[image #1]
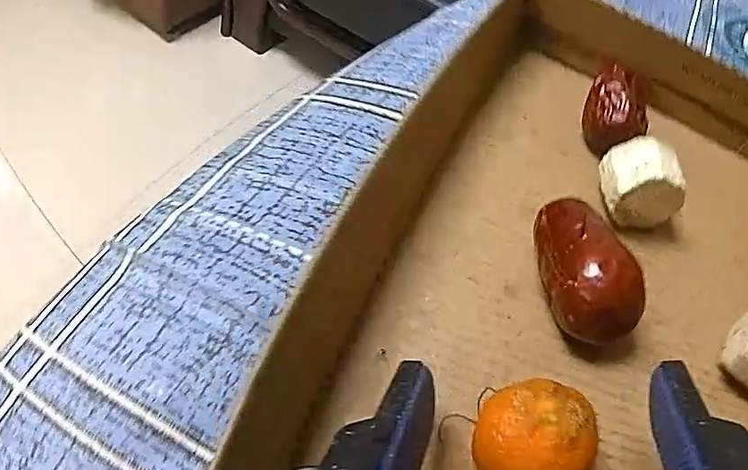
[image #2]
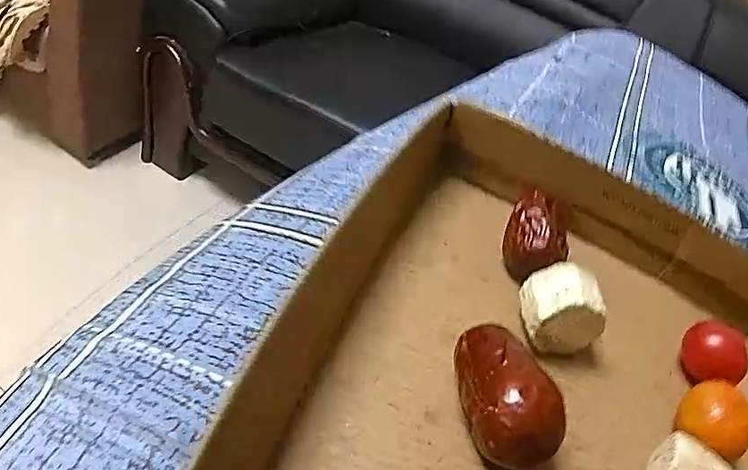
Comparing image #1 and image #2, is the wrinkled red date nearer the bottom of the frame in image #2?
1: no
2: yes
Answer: 2
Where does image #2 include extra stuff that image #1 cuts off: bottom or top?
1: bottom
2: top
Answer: 2
